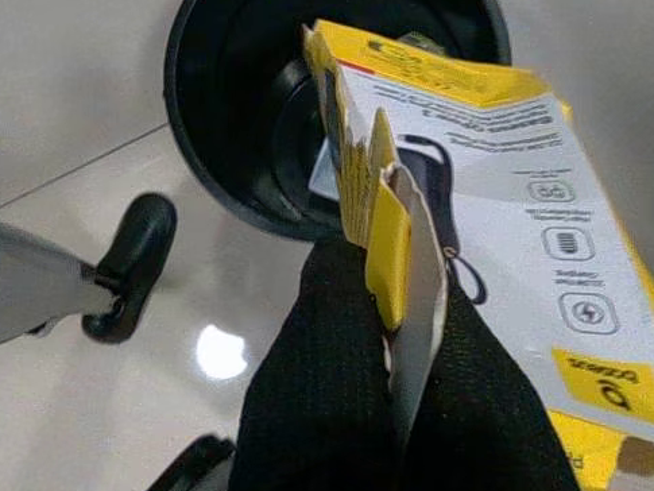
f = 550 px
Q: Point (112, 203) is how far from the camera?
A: 64.3 cm.
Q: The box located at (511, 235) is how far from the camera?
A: 12.9 cm.
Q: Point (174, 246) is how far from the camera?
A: 63.7 cm.
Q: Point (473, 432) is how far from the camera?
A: 5.9 cm.
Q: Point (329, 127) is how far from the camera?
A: 15.0 cm.
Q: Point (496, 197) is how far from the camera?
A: 13.8 cm.
